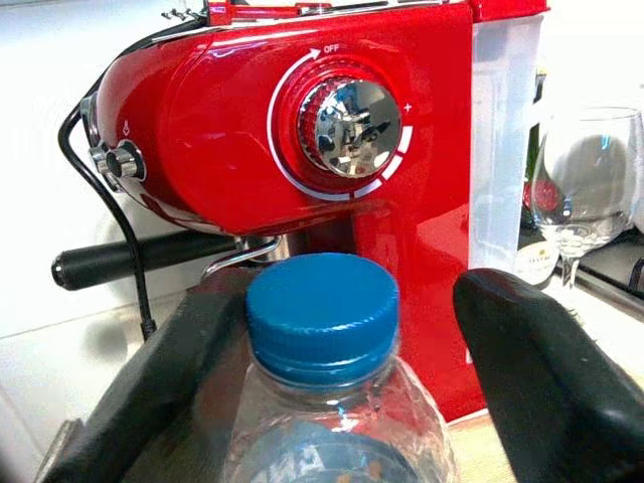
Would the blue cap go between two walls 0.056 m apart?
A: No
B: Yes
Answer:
B
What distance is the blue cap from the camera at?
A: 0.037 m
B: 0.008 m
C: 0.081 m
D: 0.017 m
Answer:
C
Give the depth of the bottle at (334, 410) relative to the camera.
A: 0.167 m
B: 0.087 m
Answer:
B
